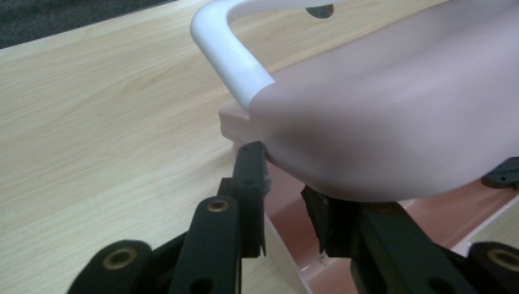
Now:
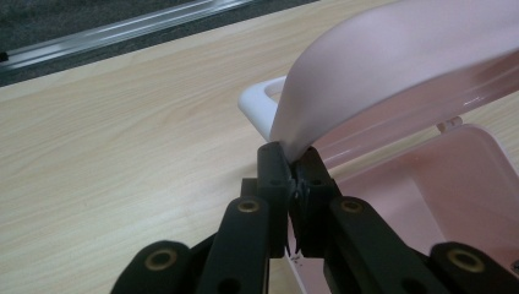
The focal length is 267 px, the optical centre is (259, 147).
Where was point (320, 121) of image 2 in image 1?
moved
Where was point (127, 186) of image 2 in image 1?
[87, 158]
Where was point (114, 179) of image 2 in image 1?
[72, 152]
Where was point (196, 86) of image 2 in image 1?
[155, 56]
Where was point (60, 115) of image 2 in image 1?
[7, 91]
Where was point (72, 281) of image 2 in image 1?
[29, 260]
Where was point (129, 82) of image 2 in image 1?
[83, 56]
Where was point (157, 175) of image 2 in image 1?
[119, 145]
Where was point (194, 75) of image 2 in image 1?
[152, 46]
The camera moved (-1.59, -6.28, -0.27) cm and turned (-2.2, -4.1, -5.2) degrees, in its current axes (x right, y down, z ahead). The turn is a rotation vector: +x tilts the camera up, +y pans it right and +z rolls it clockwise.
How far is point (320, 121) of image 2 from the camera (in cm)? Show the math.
Match in image 1: it moved, so can't triangulate
Depth by eye ≈ 8.3 cm
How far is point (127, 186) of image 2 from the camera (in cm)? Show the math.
Match in image 1: (87, 158)
Lens distortion: small
Corrected for the turn = (87, 158) rotated by (2.2, 4.1, 5.2) degrees = (113, 133)
Parallax in y = 133 - 186 = -53 px
Pixels from centre = 133 - 147 = -14 px
Depth = (focal length × move down - pixels from centre × move ahead) / parallax = (267 × (-6.28) - (-14) × (-0.27)) / (-53) = (-1676.76 - 3.78) / (-53) = -1680.54 / (-53) = 31.7 cm
